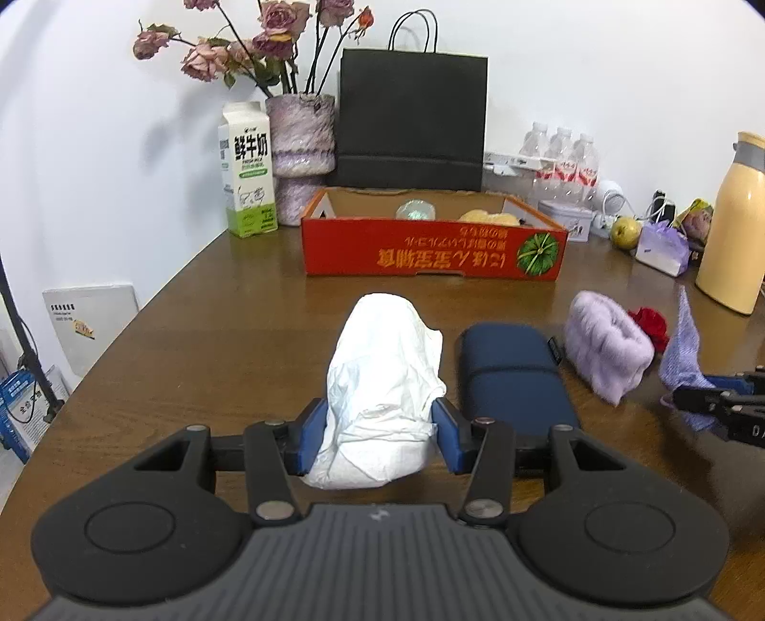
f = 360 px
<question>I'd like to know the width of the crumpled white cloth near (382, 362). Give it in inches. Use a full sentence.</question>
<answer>Edge to edge, the crumpled white cloth near (382, 362) spans 1.8 inches.</answer>
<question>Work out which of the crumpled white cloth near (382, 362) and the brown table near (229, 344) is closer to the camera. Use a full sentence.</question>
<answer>In the depth comparison of the crumpled white cloth near (382, 362) and the brown table near (229, 344), the closer one is the crumpled white cloth.</answer>
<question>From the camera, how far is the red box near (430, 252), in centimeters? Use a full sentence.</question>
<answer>The depth of the red box near (430, 252) is 40.5 centimeters.</answer>
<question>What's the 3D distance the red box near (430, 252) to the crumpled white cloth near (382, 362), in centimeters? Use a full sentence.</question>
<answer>The segment joining the red box near (430, 252) and the crumpled white cloth near (382, 362) has a length of 27.3 centimeters.</answer>
